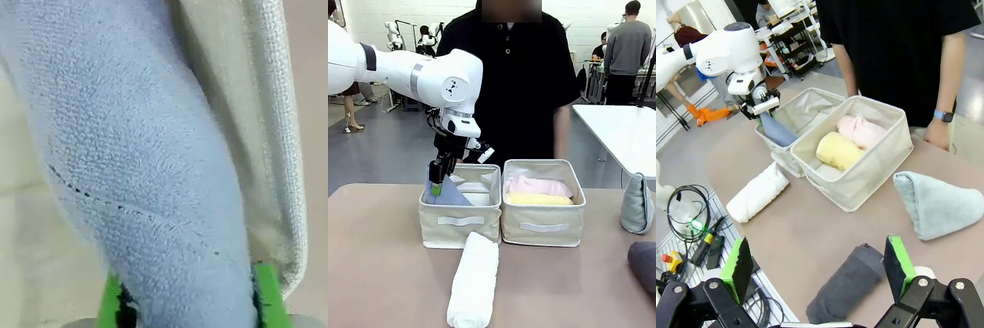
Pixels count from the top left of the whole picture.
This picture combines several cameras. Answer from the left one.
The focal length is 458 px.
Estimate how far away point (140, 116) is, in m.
0.128
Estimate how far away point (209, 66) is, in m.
0.166
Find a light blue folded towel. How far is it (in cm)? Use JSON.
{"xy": [118, 178], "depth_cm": 12.5}
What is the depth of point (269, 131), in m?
0.154
